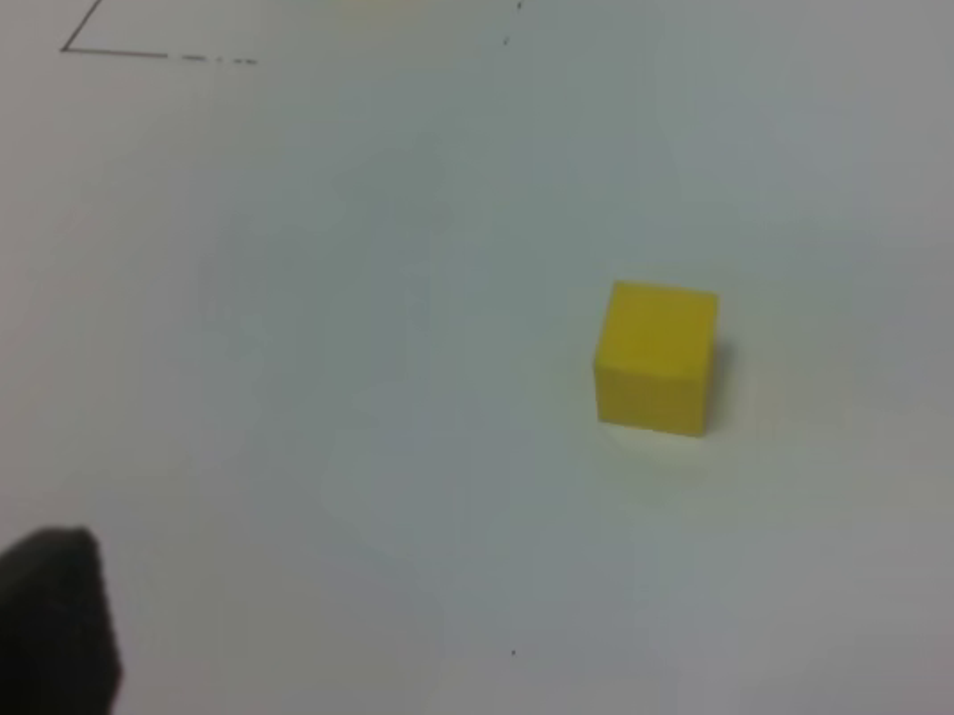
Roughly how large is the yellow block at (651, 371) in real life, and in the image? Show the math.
True size ≈ 5.3 cm
Edges: (644, 427), (662, 288)
Size in the image = √((662 − 644)² + (427 − 288)²) = 140 px
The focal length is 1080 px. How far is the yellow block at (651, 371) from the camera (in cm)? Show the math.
Depth = focal length × true size ÷ size in the image = 1080 × 5.3 ÷ 140 = 40.9 cm
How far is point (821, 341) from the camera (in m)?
0.426
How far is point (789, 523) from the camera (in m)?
0.380
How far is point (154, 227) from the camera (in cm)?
50.2
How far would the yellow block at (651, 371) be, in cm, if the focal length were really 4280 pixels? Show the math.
Depth = focal length × true size ÷ size in the image = 4280 × 5.3 ÷ 140 = 162.0 cm
